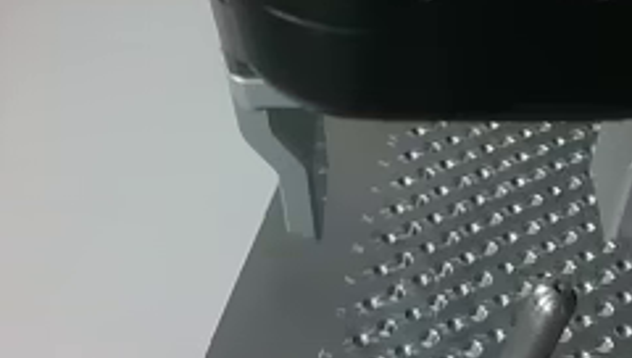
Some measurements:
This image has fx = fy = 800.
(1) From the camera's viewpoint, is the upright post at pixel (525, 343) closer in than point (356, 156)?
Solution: yes
